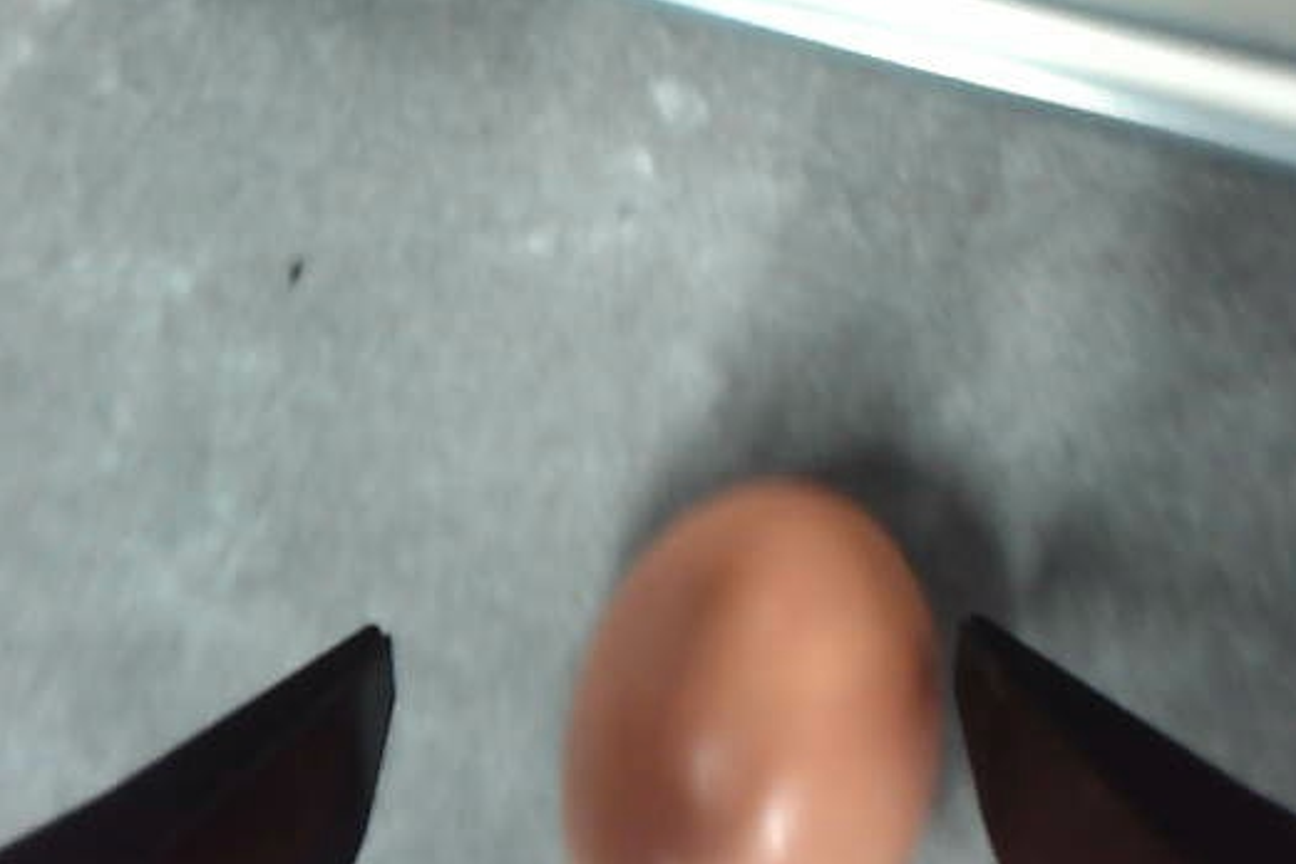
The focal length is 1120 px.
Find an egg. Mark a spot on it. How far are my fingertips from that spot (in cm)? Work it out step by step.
Where the fingertips would meet: pixel (681, 657), depth ≈ 12.3 cm
Egg: pixel (753, 728), depth ≈ 12.0 cm
Ahead = object depth - fingertip depth = 12.0 - 12.3 = -0.3 cm
Right of the fingertips ≈ 0.8 cm
Down from the fingertips ≈ 0.7 cm
Straight-line distance = sqrt(ahead^2 + right^2 + down^2) = sqrt((-0.3)^2 + 0.8^2 + 0.7^2) = 1.1 cm
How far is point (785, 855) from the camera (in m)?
0.119
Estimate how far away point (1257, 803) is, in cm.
8.3
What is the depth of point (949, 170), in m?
0.162
